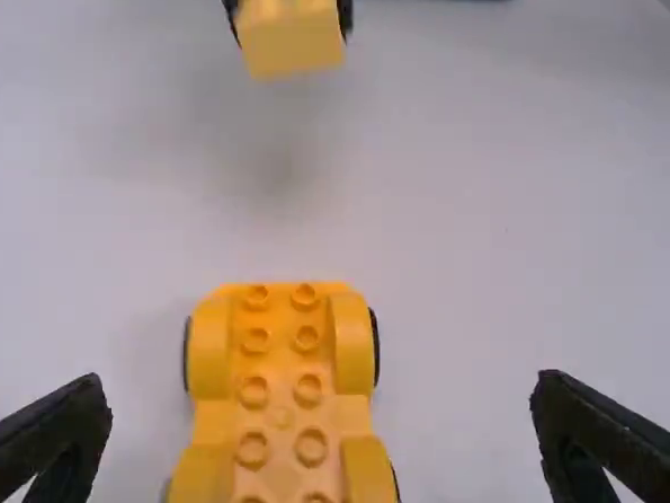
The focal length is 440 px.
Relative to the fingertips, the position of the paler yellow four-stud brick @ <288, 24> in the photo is higher.
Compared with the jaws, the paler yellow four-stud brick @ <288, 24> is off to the left.
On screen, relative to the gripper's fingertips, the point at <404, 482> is lower.
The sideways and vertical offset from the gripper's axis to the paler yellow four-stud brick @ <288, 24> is 1.0 cm left and 7.2 cm up.
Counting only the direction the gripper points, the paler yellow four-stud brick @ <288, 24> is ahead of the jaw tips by 8.3 cm.
